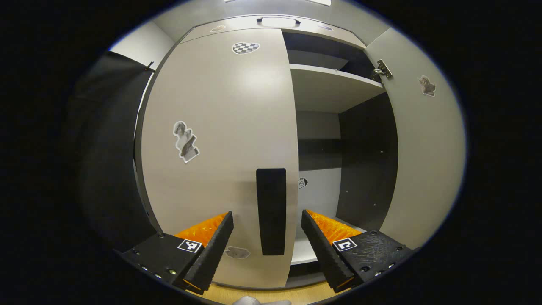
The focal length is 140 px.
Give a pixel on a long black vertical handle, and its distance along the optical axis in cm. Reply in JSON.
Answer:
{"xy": [271, 211], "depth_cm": 15.4}

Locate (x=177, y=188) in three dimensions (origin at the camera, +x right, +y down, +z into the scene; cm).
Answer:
(-14.6, 6.2, 17.3)

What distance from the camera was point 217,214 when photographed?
0.178m

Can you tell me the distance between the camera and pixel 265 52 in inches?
7.06

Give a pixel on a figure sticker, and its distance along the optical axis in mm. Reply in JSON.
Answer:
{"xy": [185, 141], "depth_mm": 171}

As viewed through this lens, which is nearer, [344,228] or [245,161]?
[344,228]

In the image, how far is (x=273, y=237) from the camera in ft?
0.504

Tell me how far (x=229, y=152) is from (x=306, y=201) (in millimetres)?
431

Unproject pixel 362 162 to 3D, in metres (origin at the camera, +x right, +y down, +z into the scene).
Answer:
(0.283, 0.027, 0.342)

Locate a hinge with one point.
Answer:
[383, 69]

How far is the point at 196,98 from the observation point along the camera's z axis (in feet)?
0.566

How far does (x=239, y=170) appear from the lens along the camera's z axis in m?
0.180

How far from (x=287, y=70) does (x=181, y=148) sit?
0.218 metres

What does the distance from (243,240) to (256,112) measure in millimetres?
231

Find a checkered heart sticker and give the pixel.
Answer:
[244,47]

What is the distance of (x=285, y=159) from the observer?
0.603 ft

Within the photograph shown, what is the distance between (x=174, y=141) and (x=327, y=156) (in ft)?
1.605

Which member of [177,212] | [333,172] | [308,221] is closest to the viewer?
[308,221]

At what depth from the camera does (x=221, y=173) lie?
0.178 meters

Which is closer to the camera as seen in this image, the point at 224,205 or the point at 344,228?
the point at 344,228

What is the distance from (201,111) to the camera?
0.174 meters
